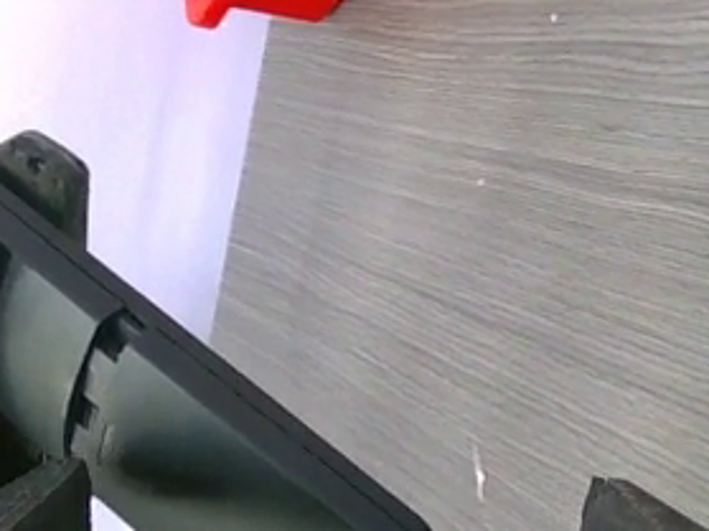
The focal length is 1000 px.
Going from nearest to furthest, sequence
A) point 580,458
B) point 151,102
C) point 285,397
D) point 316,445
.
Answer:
point 316,445
point 580,458
point 285,397
point 151,102

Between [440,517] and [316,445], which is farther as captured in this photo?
[440,517]

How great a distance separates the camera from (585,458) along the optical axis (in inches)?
14.03

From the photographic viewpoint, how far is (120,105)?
68.1 centimetres

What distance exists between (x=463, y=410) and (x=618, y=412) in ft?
0.302

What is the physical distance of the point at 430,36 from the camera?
19.14 inches

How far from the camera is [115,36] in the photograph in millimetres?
670

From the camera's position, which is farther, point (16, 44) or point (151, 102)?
point (151, 102)

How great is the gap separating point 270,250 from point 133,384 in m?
0.476

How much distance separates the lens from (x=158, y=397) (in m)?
0.138

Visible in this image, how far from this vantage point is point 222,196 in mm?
731

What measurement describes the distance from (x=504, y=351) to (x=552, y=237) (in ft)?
0.169

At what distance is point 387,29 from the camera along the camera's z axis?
1.710ft

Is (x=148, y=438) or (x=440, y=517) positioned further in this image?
(x=440, y=517)

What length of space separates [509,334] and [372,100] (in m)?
0.176

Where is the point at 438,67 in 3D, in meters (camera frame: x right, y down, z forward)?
(0.039, -0.091, 0.476)

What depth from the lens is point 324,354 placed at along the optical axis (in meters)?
0.540

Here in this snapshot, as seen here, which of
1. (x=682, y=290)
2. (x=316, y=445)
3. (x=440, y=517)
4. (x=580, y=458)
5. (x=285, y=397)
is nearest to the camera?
(x=316, y=445)

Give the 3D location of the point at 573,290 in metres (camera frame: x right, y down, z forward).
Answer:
(0.082, 0.010, 0.376)

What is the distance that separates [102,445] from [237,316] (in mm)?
500

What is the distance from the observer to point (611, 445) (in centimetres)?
34.7

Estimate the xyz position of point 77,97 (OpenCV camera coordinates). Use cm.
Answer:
(-18.2, -10.9, 66.7)

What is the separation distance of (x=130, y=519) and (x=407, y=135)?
360mm
